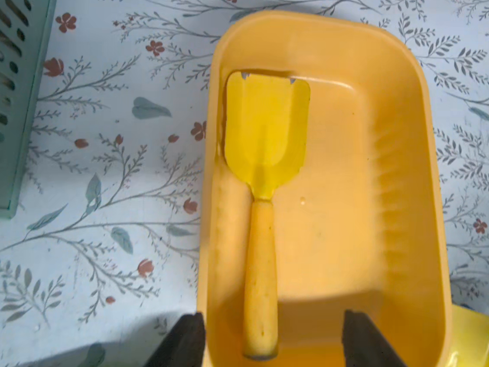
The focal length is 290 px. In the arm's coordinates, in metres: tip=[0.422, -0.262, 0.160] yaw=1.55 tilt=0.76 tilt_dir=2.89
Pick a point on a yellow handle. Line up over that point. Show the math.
Yellow handle: at (259, 274)
Spot straight below the gripper: (230, 281)
Error right in the picture ≈ 0.018 m
Error up in the picture ≈ 0.006 m
Picture right, in the arm's axes = (cos(yaw), sin(yaw)) = (cos(1.55), sin(1.55)) = (0.021, 1.000)
Picture up, in the arm's axes = (-sin(yaw), cos(yaw)) = (-1.000, 0.021)
Move = error right × picture right + error up × picture up = 0.018 × (0.021, 1.000) + 0.006 × (-1.000, 0.021) = (-0.006, 0.018) m
New position = tip + move = (0.422, -0.262) + (-0.006, 0.018) = (0.416, -0.244) m
Length of the move = √((-0.006)² + 0.018²) = 0.019 m
Lined up before the move (within 0.02 m)? 0.019 < 0.02, so yes
